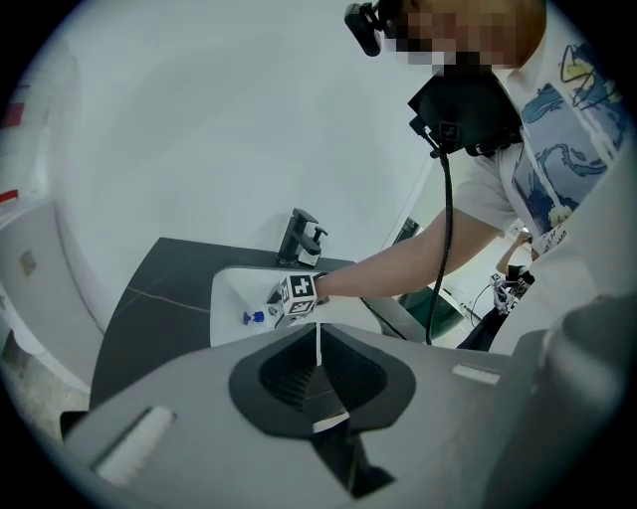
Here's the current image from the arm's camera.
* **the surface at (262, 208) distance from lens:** 0.446 metres
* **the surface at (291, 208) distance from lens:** 0.490 metres
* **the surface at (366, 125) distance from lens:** 0.432 metres
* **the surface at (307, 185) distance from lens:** 0.473 metres
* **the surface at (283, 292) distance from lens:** 0.334 metres
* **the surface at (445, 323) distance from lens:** 1.352 metres
